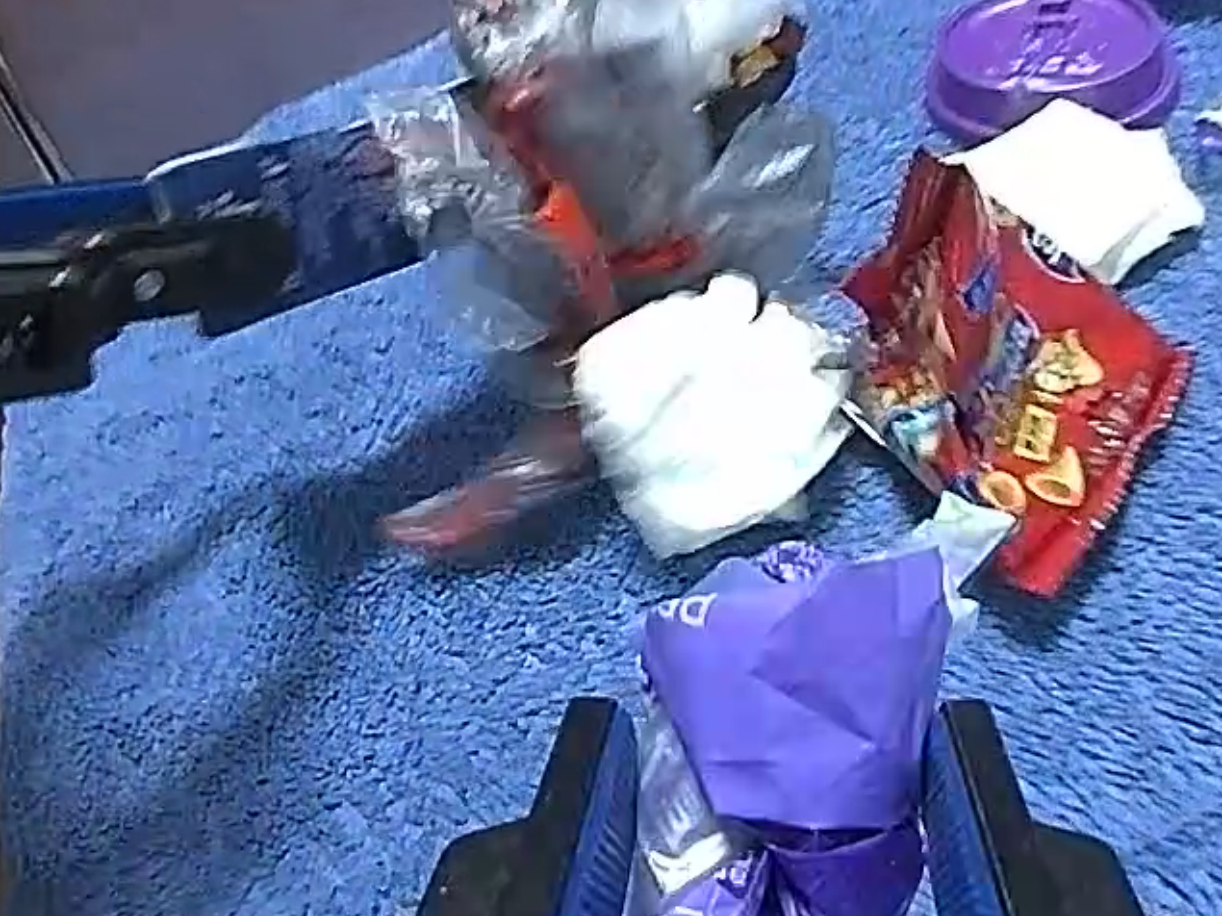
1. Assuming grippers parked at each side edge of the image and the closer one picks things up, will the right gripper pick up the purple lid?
yes
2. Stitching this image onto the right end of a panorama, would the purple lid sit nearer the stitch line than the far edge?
no
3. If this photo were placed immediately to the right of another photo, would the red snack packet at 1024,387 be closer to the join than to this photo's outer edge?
no
